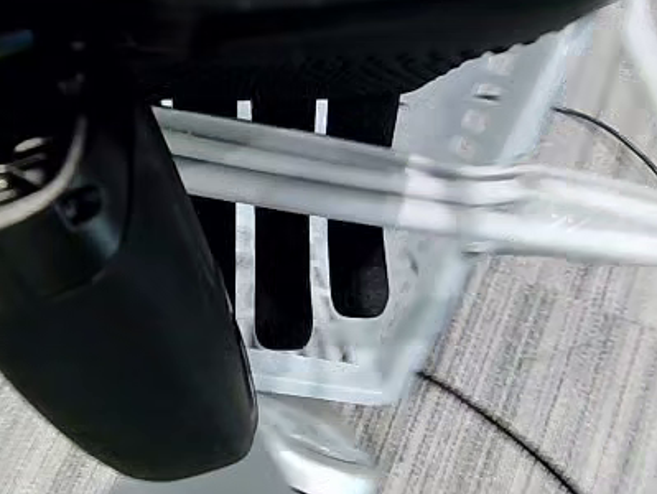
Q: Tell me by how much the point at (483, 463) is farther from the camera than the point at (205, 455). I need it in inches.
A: 21.3
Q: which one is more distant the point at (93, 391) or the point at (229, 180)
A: point at (229, 180)
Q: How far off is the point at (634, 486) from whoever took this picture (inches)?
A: 24.6
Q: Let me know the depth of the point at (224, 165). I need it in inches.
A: 4.2
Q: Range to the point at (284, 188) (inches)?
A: 4.1
